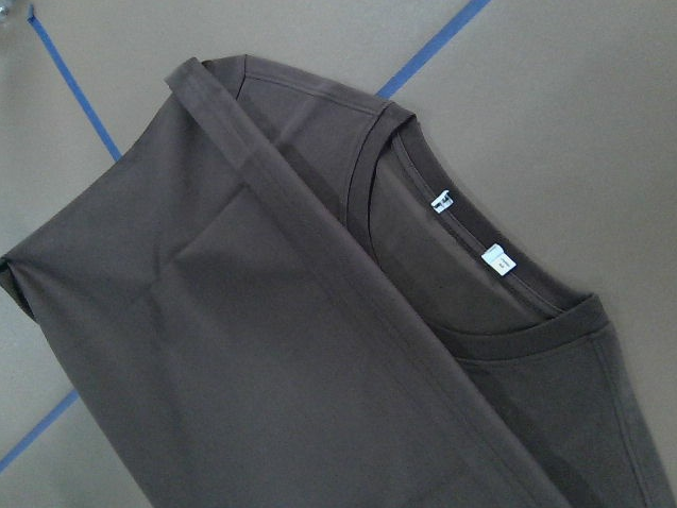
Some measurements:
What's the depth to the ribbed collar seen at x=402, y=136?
0.342 meters
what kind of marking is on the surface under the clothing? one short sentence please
it has straight blue lines running across it.
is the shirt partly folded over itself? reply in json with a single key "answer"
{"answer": "yes"}
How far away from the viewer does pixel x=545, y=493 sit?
0.303 meters
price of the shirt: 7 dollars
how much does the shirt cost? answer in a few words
7 dollars
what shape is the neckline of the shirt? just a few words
round, like a crew neck
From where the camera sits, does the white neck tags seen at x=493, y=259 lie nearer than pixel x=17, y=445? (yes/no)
yes
